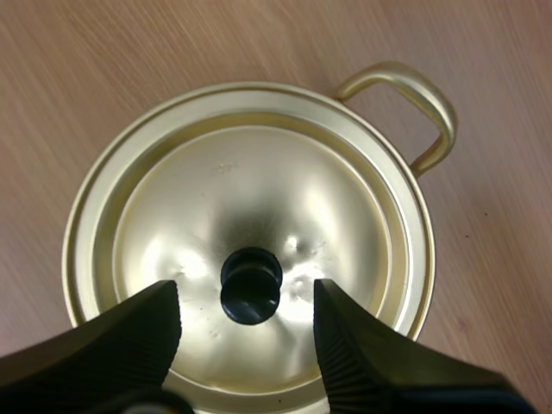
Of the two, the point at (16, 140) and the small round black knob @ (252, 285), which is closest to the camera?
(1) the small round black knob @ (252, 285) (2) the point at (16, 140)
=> 1
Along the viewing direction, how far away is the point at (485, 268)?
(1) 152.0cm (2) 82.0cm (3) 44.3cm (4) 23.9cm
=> 4
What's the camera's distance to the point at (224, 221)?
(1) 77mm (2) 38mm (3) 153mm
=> 3
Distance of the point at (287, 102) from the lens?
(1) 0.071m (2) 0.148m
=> 2
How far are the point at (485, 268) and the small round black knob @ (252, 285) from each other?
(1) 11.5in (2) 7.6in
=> 2
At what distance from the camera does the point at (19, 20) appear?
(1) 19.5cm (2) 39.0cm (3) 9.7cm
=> 1
